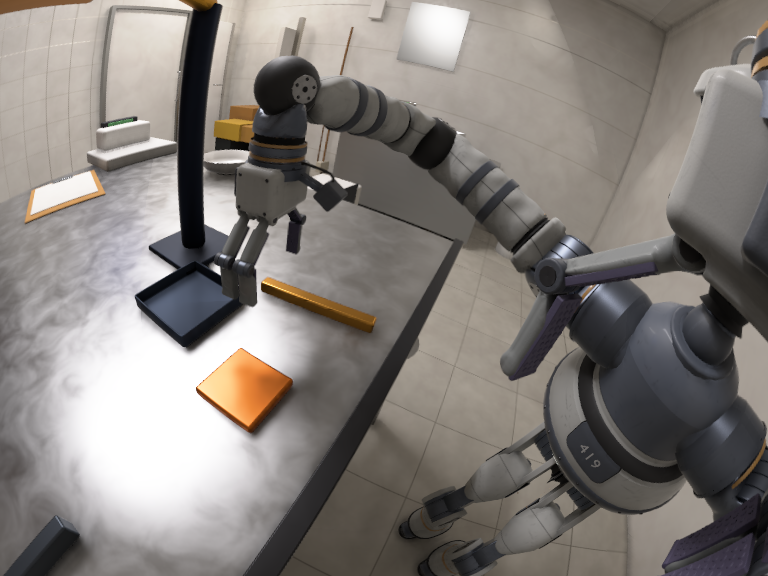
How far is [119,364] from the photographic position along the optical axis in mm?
282

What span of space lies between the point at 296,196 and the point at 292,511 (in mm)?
324

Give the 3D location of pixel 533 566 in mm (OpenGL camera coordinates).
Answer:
(584, -1088, -758)

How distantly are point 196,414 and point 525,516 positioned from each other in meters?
0.643

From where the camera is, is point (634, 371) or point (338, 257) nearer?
point (634, 371)

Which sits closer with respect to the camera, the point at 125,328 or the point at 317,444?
the point at 317,444

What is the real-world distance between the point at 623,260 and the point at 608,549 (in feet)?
5.538

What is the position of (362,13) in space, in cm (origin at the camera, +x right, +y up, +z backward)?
(-26.5, 338.9, -276.1)

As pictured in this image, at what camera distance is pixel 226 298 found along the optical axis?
431mm

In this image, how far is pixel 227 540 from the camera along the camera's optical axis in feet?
0.600

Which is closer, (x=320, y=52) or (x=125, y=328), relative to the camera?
(x=125, y=328)

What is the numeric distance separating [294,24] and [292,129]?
4631 millimetres

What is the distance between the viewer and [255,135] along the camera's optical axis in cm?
27.0

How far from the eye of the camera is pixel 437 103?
307.1 cm

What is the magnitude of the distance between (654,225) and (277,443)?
9.173ft

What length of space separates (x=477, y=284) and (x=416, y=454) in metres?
1.599

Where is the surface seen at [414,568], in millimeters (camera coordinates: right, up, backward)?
(104, -959, -749)

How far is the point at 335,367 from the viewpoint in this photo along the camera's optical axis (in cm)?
38.5

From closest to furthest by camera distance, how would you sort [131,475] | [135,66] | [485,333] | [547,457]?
[131,475]
[547,457]
[485,333]
[135,66]

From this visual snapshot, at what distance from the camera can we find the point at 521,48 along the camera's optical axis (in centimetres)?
240.0

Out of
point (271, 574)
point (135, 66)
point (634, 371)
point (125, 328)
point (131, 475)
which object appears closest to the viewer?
point (271, 574)

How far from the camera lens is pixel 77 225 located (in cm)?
47.3

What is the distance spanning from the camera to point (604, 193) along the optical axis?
2.772 metres
